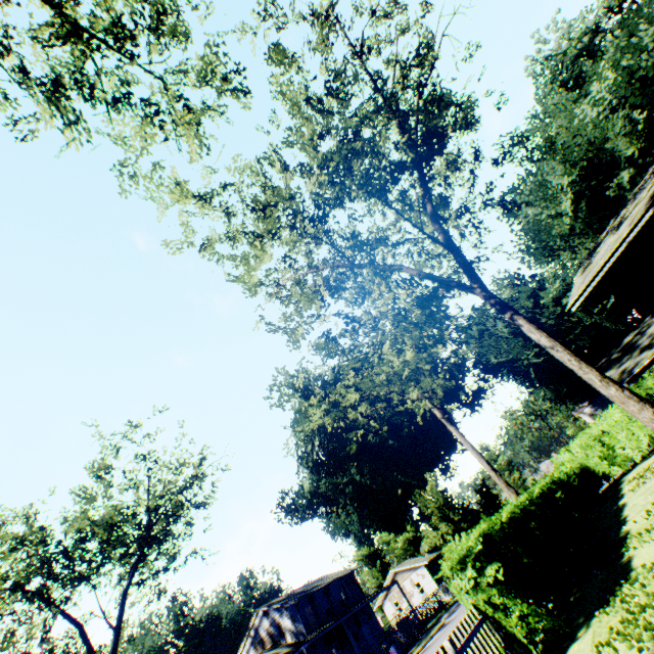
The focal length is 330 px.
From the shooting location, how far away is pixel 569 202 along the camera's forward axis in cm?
2436

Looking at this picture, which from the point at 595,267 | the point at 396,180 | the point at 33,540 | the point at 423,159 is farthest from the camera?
the point at 33,540

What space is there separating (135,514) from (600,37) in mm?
60787

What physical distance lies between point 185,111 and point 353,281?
11484 mm

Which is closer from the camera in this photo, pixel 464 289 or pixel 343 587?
pixel 464 289

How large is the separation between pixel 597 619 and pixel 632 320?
201 feet

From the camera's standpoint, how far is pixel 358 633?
34938mm

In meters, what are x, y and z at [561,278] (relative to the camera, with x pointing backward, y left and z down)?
(-46.47, -33.33, -6.90)

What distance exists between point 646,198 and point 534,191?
21254mm

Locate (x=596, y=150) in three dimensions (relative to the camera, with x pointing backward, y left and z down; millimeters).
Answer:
(-24078, -19827, -12980)

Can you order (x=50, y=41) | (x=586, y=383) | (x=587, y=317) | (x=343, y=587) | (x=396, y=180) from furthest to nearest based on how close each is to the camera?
(x=586, y=383) > (x=587, y=317) > (x=343, y=587) > (x=396, y=180) > (x=50, y=41)

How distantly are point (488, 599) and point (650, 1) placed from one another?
32290 millimetres

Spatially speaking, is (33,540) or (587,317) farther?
(587,317)

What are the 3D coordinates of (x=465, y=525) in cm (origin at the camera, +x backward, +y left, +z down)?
(-1375, -582, 836)

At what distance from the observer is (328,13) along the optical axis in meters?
14.0

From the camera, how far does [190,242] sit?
15859mm

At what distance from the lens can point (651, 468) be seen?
15359 mm

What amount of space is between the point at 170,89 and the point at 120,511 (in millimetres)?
32726

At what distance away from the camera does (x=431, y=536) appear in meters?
14.3

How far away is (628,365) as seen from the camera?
2275 centimetres

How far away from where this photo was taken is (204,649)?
7912 centimetres

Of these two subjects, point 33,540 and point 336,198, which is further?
point 33,540

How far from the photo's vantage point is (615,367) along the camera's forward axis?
24.2 m
